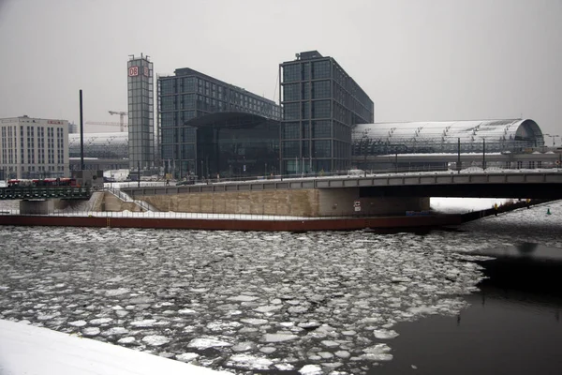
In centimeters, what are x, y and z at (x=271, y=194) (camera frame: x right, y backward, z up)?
(-122, -5978, -87)

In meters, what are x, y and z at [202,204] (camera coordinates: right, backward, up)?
(-10.13, -62.25, -2.24)

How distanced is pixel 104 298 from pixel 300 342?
1189 cm

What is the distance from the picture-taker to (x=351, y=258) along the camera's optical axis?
3600 centimetres

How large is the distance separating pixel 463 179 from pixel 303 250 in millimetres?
23953

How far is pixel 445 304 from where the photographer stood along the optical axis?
78.1ft

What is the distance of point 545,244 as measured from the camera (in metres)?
42.8

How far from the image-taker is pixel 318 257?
36.7 meters

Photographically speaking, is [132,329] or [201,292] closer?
[132,329]

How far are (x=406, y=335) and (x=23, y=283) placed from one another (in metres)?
22.0

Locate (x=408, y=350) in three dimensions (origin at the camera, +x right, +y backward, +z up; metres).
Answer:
(4.75, -17.88, -6.04)

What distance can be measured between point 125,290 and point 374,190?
41381 mm

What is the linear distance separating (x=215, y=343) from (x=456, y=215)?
4641cm

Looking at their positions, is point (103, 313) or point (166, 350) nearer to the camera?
point (166, 350)

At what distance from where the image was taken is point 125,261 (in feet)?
116

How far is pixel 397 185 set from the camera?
5675cm

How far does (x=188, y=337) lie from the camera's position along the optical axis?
1920 centimetres

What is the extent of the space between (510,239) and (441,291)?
2292 centimetres

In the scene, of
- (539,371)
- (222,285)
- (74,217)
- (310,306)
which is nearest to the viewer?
(539,371)

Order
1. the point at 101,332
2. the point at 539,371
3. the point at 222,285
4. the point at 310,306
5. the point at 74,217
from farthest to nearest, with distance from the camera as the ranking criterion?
1. the point at 74,217
2. the point at 222,285
3. the point at 310,306
4. the point at 101,332
5. the point at 539,371

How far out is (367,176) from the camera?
192 feet

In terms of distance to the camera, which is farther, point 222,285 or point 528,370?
point 222,285

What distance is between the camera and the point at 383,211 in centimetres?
6438
